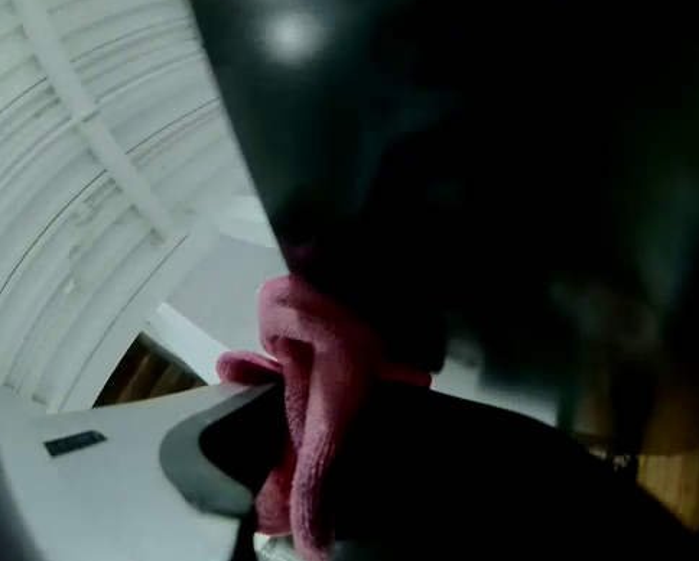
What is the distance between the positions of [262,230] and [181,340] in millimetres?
879

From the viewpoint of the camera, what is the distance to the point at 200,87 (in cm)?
108.3

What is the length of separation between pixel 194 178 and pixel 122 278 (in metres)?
0.971

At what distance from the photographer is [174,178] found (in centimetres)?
122.5

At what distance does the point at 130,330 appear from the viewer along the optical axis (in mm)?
1016

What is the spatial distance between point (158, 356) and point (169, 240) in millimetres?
929

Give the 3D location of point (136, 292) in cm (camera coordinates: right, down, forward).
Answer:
(-137.5, 10.3, 102.8)

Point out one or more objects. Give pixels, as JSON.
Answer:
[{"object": "cloth", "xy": [309, 398]}, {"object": "dark glossy fridge wall", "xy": [501, 117]}]

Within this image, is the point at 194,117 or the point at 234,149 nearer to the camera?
the point at 194,117

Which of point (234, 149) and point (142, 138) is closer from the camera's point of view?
point (142, 138)

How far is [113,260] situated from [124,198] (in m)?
0.449

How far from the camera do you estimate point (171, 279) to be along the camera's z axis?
1.232 meters

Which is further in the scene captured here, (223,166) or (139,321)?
(223,166)

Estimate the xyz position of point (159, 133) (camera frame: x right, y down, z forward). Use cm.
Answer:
(-129.3, -104.0, 98.7)

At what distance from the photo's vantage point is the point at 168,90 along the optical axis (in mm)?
888

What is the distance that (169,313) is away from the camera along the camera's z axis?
1207mm

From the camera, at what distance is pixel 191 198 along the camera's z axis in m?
1.416

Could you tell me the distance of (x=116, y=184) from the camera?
2.754 feet
